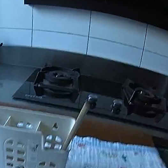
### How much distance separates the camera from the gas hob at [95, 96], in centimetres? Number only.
81.6

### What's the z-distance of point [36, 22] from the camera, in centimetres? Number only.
110.0

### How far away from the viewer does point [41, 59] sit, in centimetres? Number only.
114.4

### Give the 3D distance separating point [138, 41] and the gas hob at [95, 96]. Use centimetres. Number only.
51.0

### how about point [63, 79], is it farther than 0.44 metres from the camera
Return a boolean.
True

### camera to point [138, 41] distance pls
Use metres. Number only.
1.112

